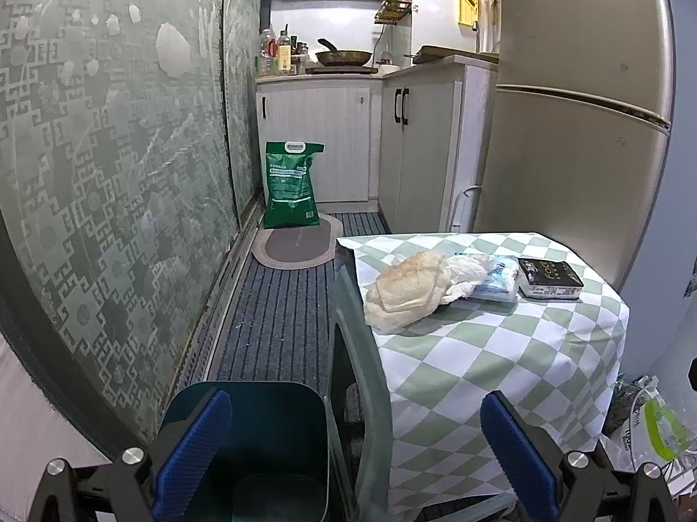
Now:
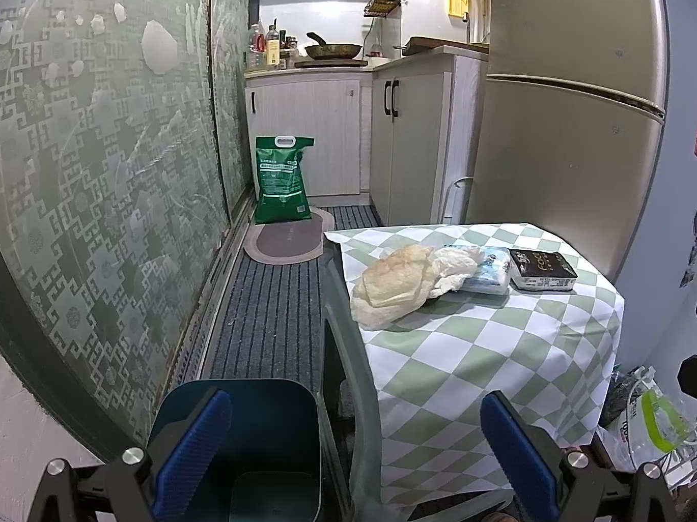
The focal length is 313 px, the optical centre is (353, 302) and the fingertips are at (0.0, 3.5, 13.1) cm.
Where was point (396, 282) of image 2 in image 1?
[409, 288]
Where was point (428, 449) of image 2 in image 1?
[437, 451]
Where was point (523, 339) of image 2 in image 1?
[531, 345]
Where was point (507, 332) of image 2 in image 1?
[515, 338]
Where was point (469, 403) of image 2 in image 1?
[477, 407]
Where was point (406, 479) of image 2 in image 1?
[413, 481]
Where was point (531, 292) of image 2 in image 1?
[538, 300]
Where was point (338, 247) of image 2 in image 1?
[351, 252]
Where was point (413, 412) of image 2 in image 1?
[424, 415]
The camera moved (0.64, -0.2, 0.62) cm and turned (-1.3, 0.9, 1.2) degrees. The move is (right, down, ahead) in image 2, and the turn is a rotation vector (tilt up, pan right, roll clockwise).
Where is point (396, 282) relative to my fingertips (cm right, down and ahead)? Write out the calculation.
In image 1: (409, 288)
Lens distortion: small
Corrected for the turn = (409, 288) rotated by (1.3, -0.9, -1.2) degrees = (404, 280)
Shift in x = 404 - 396 = 8 px, too small to triangulate
Estimated depth ≈ 23.4 cm
Right of the camera = (x - centre x) · depth / focal length = (396 - 353) · 23.4 / 313 = 3.2 cm
Down from the camera = (y - centre y) · depth / focal length = (282 - 302) · 23.4 / 313 = -1.5 cm
From the fingertips = (right, down, depth) - fingertips = (3.2, -1.5, 23.4) - (0.0, 3.5, 13.1) = (3.2, -5.0, 10.3) cm
If I closed now, would that point be between the fingertips? no
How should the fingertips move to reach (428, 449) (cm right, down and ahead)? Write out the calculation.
In image 1: (437, 451)
Lens distortion: too large to triangulate
Estimated depth ≈ 21.5 cm
Right of the camera ≈ 5.8 cm
Down from the camera ≈ 11.2 cm
From the fingertips = (right, down, depth) - fingertips = (5.8, 11.2, 21.5) - (0.0, 3.5, 13.1) = (5.8, 7.7, 8.4) cm
If I closed now, would that point be between the fingertips? no
